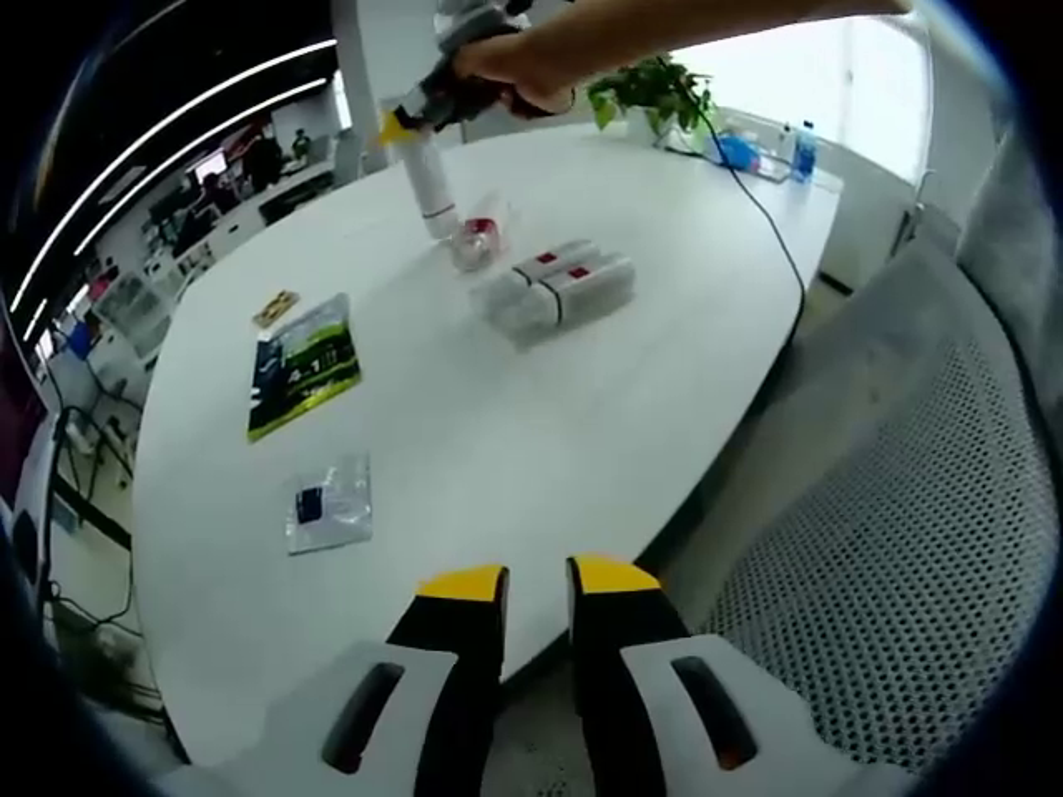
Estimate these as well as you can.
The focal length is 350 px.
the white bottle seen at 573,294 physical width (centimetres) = 3.8
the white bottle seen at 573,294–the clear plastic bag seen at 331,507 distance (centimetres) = 21.8
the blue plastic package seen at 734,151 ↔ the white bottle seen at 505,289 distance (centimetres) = 79.9
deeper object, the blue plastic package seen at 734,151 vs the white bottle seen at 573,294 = blue plastic package
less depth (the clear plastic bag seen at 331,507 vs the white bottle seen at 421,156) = clear plastic bag
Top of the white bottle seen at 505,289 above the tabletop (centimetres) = 3.2
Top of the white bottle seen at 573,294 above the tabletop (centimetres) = 3.1
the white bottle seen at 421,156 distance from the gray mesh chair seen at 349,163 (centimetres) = 188.0
